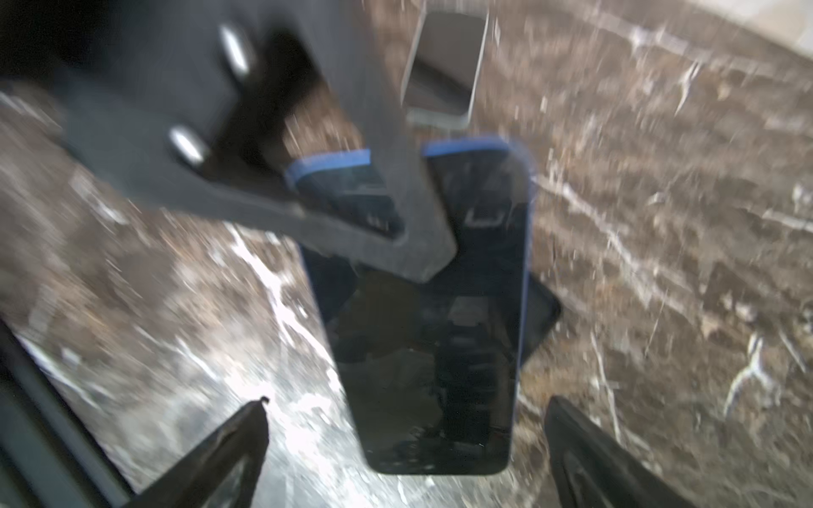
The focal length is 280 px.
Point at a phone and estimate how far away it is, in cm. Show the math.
Location: (450, 37)
Endpoints: (409, 59), (478, 73)
Span in the image = √((478 − 409)² + (73 − 59)²) = 70 px
Physical span ≈ 7.4 cm
Depth = focal length × physical span ÷ span in the image = 280 × 7.4 ÷ 70 = 29.6 cm
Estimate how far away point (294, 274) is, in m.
0.248
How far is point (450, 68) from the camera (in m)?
0.301
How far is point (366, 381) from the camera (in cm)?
10.5
